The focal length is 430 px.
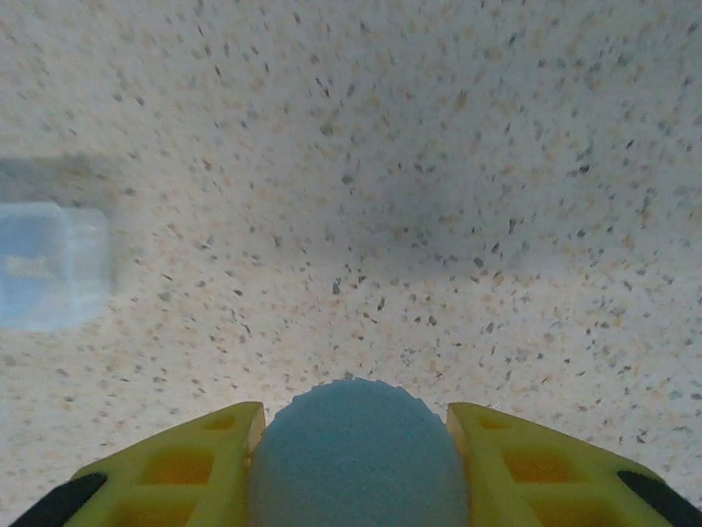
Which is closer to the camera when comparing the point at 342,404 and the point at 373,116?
the point at 342,404

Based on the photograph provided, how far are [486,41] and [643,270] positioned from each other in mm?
87

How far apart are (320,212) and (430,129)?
1.75 inches

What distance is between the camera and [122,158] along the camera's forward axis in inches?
5.90

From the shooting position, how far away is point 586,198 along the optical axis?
13.4cm

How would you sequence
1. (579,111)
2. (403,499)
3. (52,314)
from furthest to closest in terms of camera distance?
(52,314), (579,111), (403,499)

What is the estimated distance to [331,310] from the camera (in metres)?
0.147

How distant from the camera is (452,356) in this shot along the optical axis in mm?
144

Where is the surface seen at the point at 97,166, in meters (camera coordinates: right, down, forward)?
(-0.091, -0.036, 0.151)

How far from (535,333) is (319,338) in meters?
0.072

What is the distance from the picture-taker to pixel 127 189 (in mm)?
151

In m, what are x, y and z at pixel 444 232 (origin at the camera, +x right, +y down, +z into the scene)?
(0.030, -0.012, 0.140)

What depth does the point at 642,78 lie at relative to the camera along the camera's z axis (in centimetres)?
12.8

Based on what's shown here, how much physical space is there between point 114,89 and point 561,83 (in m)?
0.148

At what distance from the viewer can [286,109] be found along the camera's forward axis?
14.1 cm

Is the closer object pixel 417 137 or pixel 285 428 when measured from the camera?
pixel 285 428

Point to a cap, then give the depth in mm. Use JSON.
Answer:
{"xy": [351, 472], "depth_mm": 70}

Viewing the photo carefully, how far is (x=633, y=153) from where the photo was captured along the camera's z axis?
13.1 centimetres
